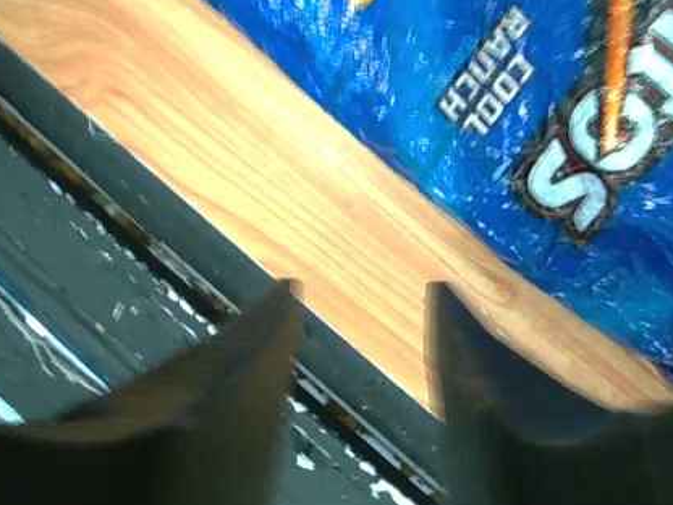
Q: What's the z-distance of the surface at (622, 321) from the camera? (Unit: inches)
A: approx. 7.1 in
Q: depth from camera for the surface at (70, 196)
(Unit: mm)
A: approx. 278 mm
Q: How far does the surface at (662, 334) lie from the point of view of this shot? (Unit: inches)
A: approx. 6.9 in
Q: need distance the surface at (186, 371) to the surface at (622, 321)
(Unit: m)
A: approx. 0.137 m
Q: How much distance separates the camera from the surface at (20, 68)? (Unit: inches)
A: approx. 10.6 in
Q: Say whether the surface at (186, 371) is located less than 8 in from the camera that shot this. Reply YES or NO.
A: YES
